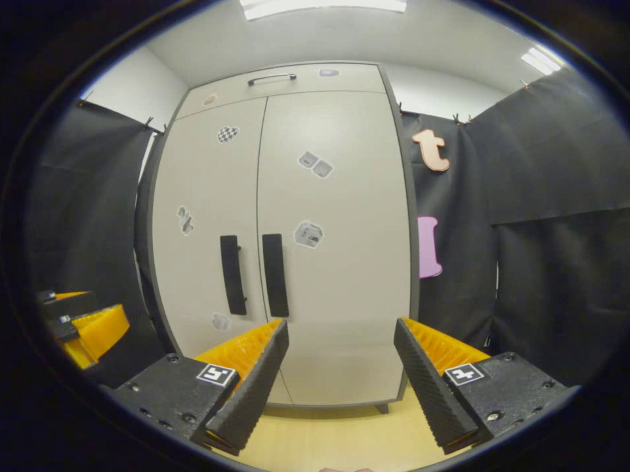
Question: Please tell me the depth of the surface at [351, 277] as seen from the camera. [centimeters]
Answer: 33.1

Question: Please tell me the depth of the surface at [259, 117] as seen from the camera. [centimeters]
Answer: 35.1

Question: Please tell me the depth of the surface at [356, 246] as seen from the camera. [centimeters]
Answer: 33.1

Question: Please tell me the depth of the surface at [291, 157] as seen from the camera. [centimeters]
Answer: 34.2

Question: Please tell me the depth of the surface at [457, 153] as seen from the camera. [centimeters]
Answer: 84.9

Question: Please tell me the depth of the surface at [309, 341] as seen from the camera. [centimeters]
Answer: 33.8

